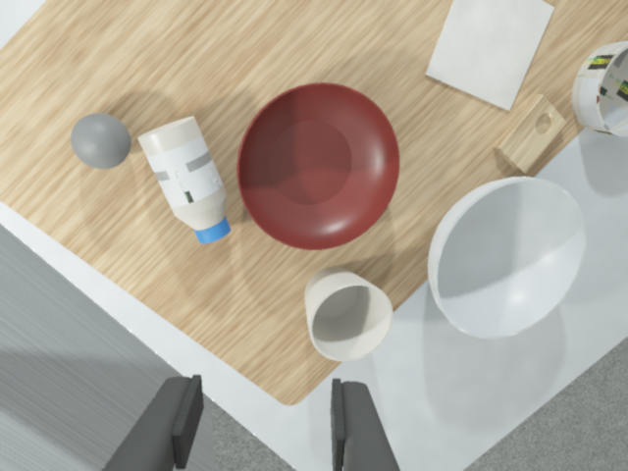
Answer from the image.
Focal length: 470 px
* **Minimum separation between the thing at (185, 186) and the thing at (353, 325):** 9.8cm
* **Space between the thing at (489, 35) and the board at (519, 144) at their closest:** 1.3cm
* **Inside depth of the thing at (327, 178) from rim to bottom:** 3.7cm
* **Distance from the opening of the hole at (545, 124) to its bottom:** 0.6cm
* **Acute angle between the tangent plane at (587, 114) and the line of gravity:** 2 deg
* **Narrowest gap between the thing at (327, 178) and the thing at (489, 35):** 7.2cm
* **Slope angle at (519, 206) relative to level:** 38 deg
